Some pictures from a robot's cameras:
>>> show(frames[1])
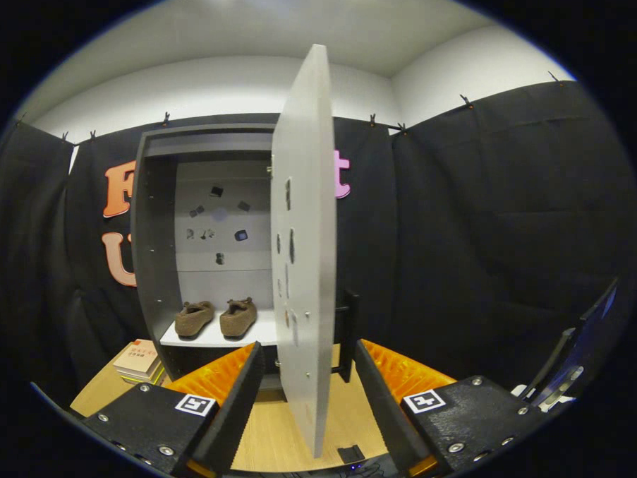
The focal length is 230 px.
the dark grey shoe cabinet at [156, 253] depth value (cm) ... 57.6
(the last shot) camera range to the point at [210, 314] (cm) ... 64.3
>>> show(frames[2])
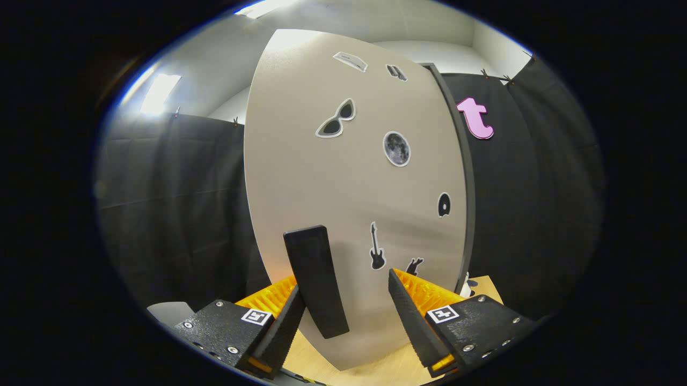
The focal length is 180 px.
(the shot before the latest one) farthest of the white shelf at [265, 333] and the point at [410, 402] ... white shelf at [265, 333]
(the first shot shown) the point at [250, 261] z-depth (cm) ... 78.7
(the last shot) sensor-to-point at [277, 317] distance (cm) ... 6.9
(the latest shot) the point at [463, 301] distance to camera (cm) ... 6.2
